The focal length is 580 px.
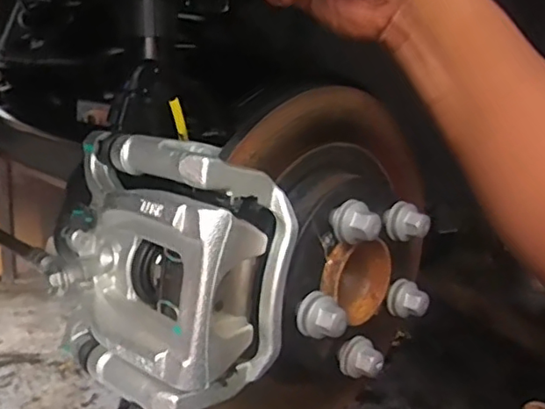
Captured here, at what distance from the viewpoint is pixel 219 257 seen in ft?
0.983

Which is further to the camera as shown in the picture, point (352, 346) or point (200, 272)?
point (352, 346)

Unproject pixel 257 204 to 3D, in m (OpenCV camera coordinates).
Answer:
(-0.009, 0.000, 0.337)

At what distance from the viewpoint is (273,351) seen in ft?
1.149

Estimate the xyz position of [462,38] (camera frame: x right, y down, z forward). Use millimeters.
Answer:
(115, -101, 348)

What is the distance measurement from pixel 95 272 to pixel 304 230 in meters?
0.133

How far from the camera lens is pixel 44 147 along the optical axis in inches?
46.14

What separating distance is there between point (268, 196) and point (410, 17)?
0.453 feet

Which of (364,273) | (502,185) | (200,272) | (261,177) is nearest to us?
(200,272)

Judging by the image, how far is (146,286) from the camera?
14.03 inches

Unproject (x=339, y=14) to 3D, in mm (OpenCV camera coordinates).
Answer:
(42, -120, 367)

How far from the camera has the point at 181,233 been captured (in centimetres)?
30.6

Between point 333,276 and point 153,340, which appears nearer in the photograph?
point 153,340

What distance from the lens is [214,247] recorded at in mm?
299

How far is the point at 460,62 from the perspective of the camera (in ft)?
1.156

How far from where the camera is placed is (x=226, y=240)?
30.1cm

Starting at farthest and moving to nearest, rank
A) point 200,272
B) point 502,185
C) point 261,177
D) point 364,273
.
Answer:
1. point 364,273
2. point 502,185
3. point 261,177
4. point 200,272

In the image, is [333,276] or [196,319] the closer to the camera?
[196,319]

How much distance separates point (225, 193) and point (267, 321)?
8.3 cm

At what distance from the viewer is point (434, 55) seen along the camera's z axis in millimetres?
357

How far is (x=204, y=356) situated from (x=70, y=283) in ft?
0.358

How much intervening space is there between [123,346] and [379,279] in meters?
0.196

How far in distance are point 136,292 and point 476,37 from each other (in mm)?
259
